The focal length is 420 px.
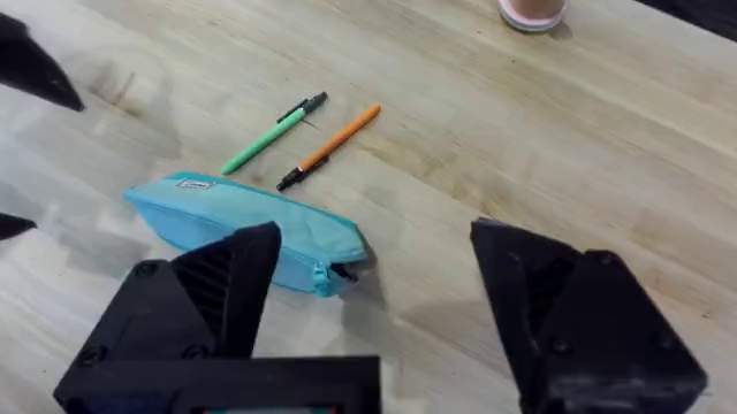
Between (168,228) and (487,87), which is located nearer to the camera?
(168,228)

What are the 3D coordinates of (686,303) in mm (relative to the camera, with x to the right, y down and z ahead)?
(312, 102, 419)

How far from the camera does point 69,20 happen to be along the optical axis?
52.2 cm

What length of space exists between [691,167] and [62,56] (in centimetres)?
73.3

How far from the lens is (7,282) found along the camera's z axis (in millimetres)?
452

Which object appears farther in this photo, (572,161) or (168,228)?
(572,161)

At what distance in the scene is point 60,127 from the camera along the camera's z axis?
490mm

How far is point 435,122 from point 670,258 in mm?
279

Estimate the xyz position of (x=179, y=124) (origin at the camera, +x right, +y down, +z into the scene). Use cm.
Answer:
(-22.4, -8.8, 48.5)

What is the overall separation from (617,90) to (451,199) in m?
0.227

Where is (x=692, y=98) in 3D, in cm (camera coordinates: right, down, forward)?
(35.4, -11.4, 46.6)

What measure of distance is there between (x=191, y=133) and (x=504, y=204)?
0.358 metres

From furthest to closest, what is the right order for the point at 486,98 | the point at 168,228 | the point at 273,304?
the point at 486,98 → the point at 273,304 → the point at 168,228

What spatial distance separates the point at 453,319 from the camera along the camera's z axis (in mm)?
425

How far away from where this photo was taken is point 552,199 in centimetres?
44.7

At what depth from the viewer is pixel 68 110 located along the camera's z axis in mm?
494

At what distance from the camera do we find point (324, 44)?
0.499m

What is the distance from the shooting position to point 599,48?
0.484 meters

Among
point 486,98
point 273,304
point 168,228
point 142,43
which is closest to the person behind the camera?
point 168,228

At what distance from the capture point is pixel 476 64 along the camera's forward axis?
48.5cm

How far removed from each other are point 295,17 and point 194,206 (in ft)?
0.893

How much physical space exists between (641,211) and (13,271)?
674mm
